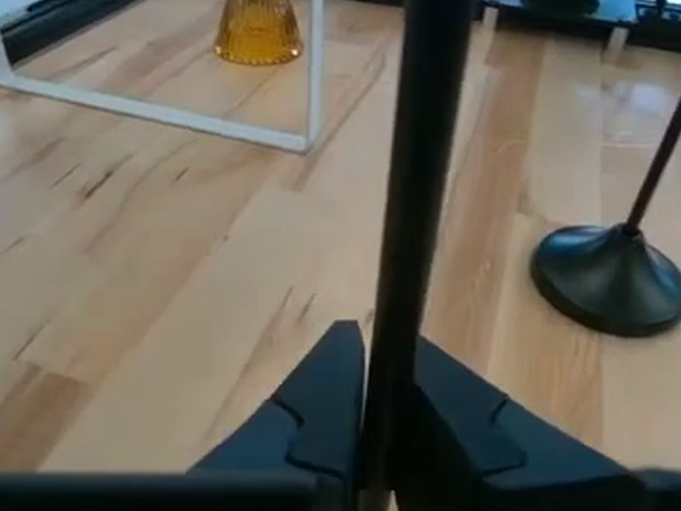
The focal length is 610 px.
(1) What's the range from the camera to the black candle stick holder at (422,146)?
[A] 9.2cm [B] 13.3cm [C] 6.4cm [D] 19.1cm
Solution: [C]
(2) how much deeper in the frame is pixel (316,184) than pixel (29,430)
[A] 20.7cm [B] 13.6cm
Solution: [B]
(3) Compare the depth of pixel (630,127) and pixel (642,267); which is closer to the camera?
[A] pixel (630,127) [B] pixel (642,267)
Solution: [B]
